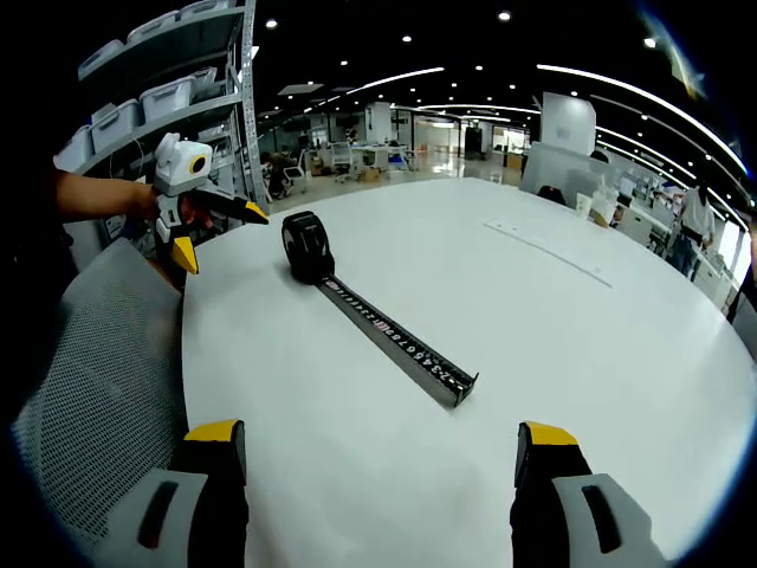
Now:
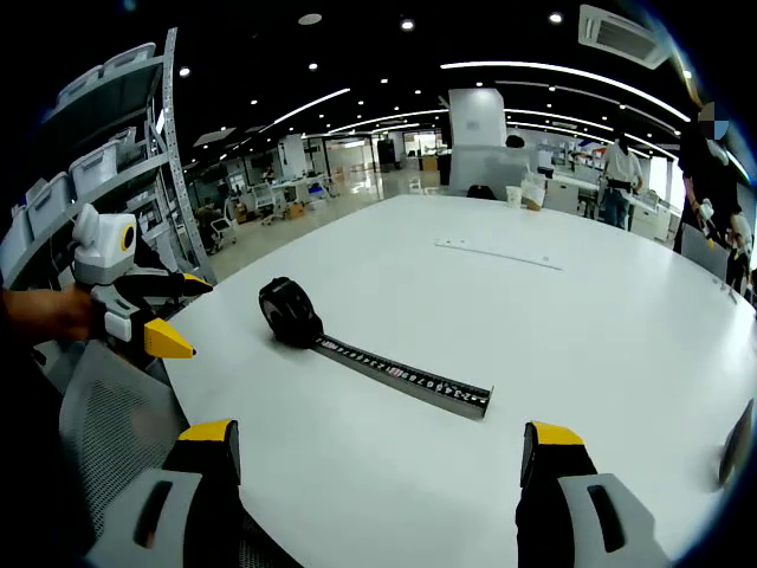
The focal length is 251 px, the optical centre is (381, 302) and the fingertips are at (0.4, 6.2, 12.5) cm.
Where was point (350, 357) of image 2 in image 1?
[346, 301]
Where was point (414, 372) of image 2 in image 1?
[400, 331]
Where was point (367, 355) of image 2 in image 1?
[362, 302]
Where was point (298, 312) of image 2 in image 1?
[310, 245]
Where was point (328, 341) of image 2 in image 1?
[333, 281]
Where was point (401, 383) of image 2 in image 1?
[383, 340]
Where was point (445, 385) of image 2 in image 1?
[426, 355]
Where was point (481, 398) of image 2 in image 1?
[460, 383]
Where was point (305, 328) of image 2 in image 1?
[316, 264]
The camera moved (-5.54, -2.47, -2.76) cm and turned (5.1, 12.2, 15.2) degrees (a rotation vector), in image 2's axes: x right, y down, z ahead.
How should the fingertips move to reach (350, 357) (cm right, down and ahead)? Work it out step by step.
Match in image 1: (346, 301)
Lens distortion: small
Without the rotation = (346, 301) rotated by (-5.1, -12.2, -15.2) degrees = (293, 341)
Disparity in x = 293 − 350 = -57 px
Pixels from centre = 293 − 381 = -88 px
Depth = (focal length × move right − pixels from centre × move ahead) ÷ disparity = (251 × (-5.54) − (-88) × (-2.76)) ÷ (-57) = (-1390.54 − 242.88) ÷ (-57) = -1633.42 ÷ (-57) = 28.7 cm
Right of the camera ≈ -3.6 cm
Down from the camera ≈ 6.5 cm
From the fingertips = (right, down, depth) − fingertips = (-3.6, 6.5, 28.7) − (0.4, 6.2, 12.5) = (-4.0, 0.3, 16.2) cm
Between the fingers? no
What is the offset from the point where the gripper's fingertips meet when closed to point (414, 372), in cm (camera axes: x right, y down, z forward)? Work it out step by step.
Match in image 1: (400, 331)
Lens distortion: small
Without the rotation = (400, 331) rotated by (-5.1, -12.2, -15.2) degrees = (357, 355)
Disparity in x = 357 − 414 = -57 px
Pixels from centre = 357 − 381 = -24 px
Depth = (focal length × move right − pixels from centre × move ahead) ÷ disparity = (251 × (-5.54) − (-24) × (-2.76)) ÷ (-57) = (-1390.54 − 66.24) ÷ (-57) = -1456.78 ÷ (-57) = 25.6 cm
Right of the camera ≈ 3.5 cm
Down from the camera ≈ 7.4 cm
From the fingertips = (right, down, depth) − fingertips = (3.5, 7.4, 25.6) − (0.4, 6.2, 12.5) = (3.1, 1.2, 13.1) cm
Between the fingers? no
